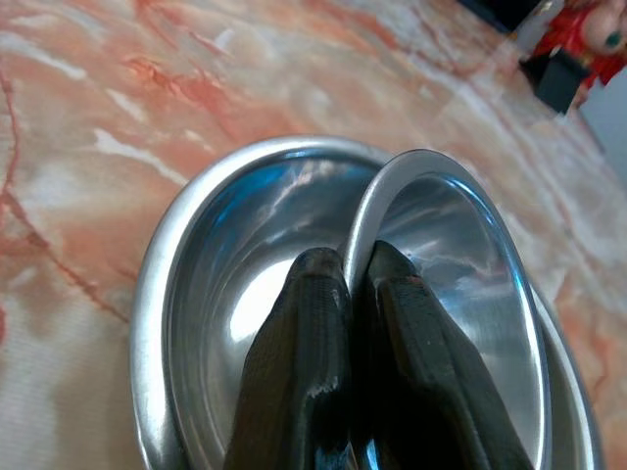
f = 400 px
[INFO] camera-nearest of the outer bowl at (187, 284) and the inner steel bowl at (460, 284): outer bowl
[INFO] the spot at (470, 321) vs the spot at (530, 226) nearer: spot at (470, 321)
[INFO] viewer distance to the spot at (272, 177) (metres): 0.170
